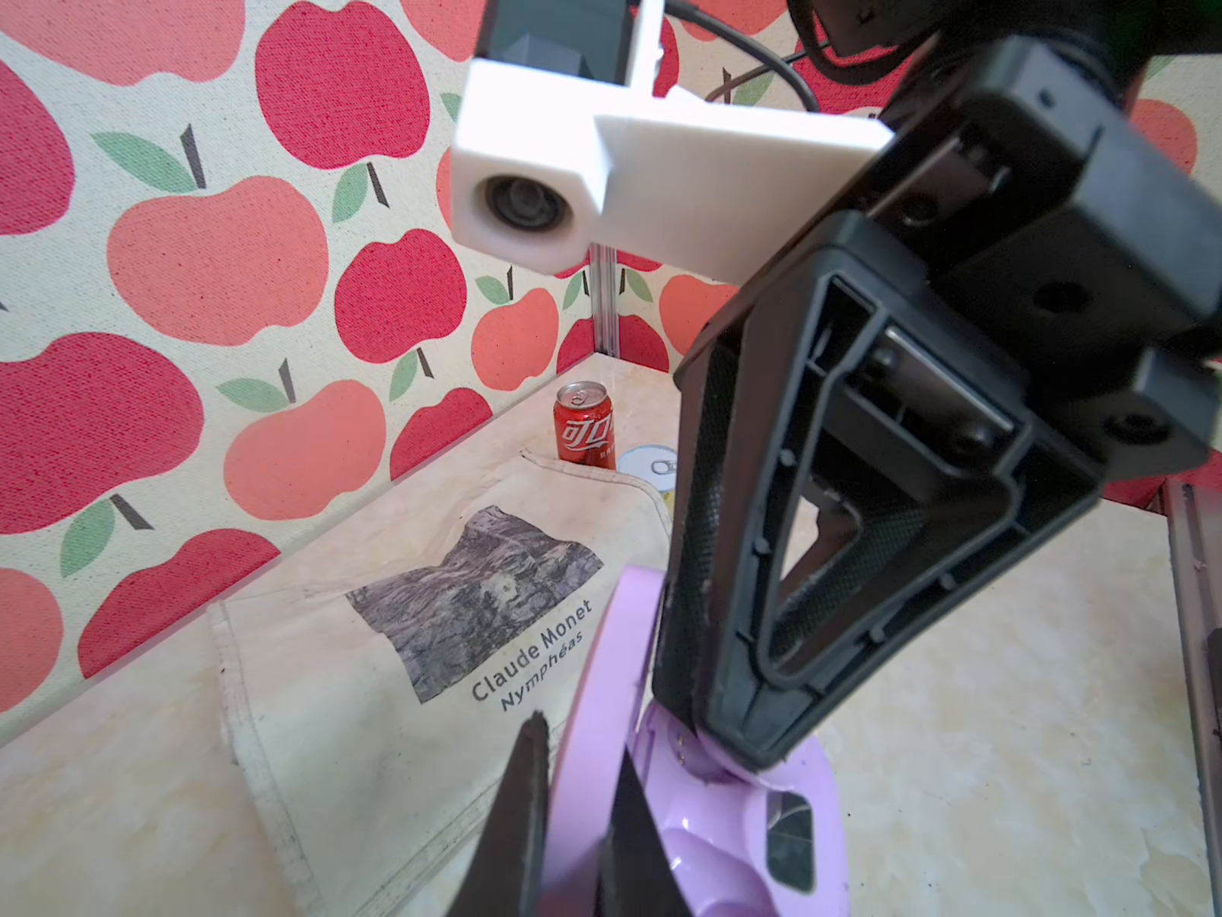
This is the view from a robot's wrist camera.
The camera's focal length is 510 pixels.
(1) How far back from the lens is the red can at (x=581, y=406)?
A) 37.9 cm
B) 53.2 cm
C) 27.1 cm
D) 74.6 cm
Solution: B
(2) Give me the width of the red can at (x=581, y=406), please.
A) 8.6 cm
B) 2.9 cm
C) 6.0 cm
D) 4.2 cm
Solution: C
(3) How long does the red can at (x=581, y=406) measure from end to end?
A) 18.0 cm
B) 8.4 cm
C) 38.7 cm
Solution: B
